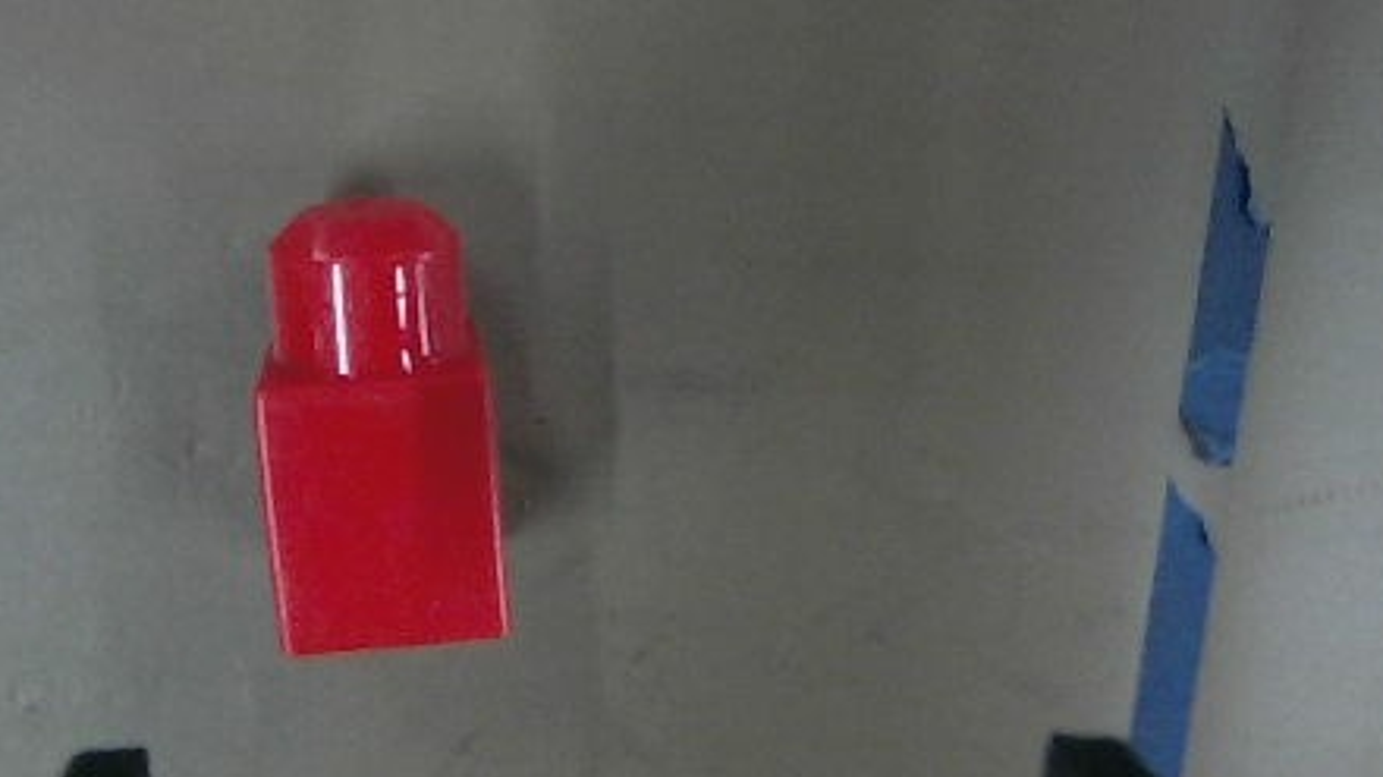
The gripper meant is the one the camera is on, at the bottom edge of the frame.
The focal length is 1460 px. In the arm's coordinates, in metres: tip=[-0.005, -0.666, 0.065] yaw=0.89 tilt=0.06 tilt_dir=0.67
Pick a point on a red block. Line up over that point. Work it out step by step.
Red block: at (372, 391)
Going straight down, the gripper lands at: (532, 567)
Gap right in the picture ≈ -0.023 m
Gap up in the picture ≈ 0.036 m
Picture right, in the arm's axes = (cos(yaw), sin(yaw)) = (cos(0.89), sin(0.89)) = (0.629, 0.777)
Picture up, in the arm's axes = (-sin(yaw), cos(yaw)) = (-0.777, 0.629)
Move = gap right × picture right + gap up × picture up = -0.023 × (0.629, 0.777) + 0.036 × (-0.777, 0.629) = (-0.042, 0.005) m
New position = tip + move = (-0.005, -0.666) + (-0.042, 0.005) = (-0.047, -0.661) m
Length of the move = √((-0.042)² + 0.005²) = 0.042 m
Lined up before moving (within 0.02 m)? 0.042 ≥ 0.02, so no
